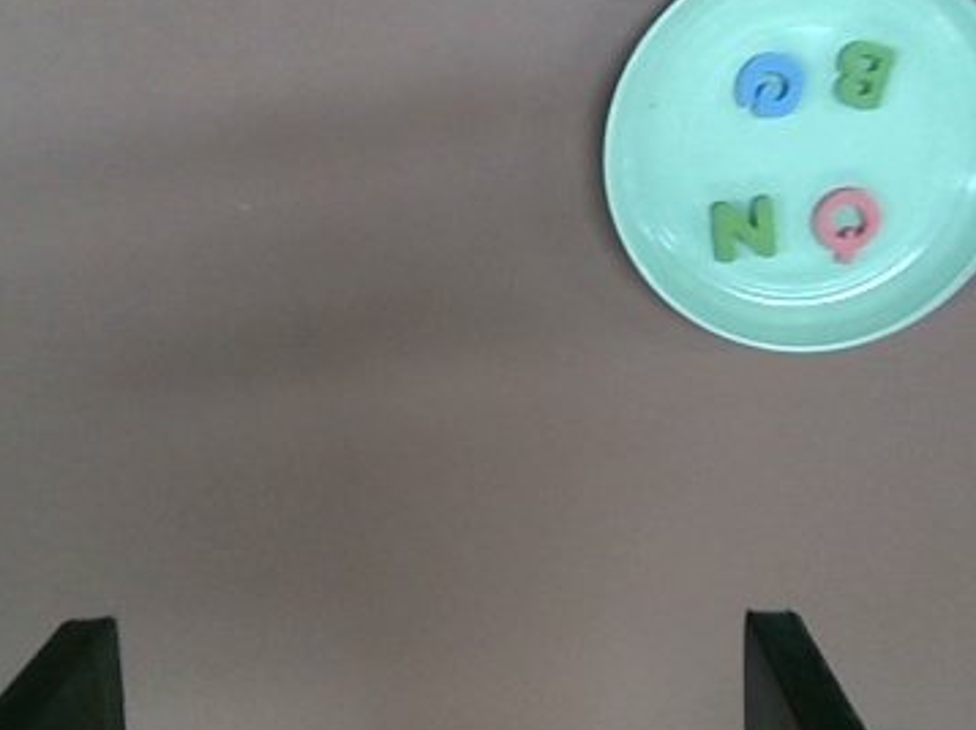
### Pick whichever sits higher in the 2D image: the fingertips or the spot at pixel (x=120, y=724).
In the 2D image, the fingertips appear higher than the spot at pixel (x=120, y=724).

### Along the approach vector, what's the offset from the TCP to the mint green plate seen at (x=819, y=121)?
About 36.5 centimetres, forward only.

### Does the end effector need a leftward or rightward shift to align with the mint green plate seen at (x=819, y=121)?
Confirmed: right.

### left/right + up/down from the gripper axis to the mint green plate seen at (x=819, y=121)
Go 17.0 centimetres right and 8.1 centimetres up.

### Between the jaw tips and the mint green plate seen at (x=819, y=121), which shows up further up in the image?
The mint green plate seen at (x=819, y=121) is further up in the image.

